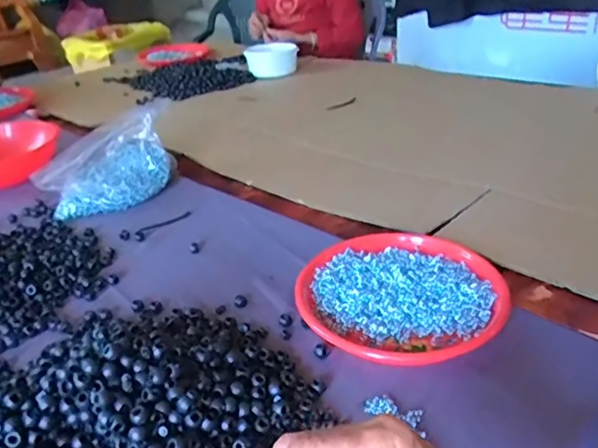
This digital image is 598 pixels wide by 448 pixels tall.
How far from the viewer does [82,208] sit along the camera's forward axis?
919 millimetres

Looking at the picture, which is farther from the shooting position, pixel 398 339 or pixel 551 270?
pixel 551 270

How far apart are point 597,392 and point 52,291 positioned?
0.633 metres

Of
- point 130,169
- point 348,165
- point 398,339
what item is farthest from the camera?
point 348,165

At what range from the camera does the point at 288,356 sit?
1.947 ft

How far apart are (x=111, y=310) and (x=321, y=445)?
497mm

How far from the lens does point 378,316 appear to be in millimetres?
631

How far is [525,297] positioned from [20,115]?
1368 mm

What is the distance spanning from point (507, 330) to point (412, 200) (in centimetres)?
46.6

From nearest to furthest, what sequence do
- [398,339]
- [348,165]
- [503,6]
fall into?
[398,339]
[348,165]
[503,6]

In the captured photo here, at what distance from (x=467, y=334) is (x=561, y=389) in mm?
109

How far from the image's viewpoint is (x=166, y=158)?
1.006 m

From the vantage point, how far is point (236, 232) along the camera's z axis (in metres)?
0.838

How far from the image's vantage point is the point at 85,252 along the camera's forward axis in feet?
2.657

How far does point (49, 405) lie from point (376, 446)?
33.9 centimetres

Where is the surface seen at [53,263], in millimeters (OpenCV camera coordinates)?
(-332, 53, 760)

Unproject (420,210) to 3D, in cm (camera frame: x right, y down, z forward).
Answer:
(22.6, -2.6, 104.3)

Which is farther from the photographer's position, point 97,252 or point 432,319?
point 97,252

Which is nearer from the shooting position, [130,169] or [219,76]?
[130,169]

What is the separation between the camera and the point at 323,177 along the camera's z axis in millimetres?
1171

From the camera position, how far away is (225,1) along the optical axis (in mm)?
2483

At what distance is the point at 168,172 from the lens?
999mm

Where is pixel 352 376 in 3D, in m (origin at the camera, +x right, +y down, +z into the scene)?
(0.055, 0.155, 0.569)
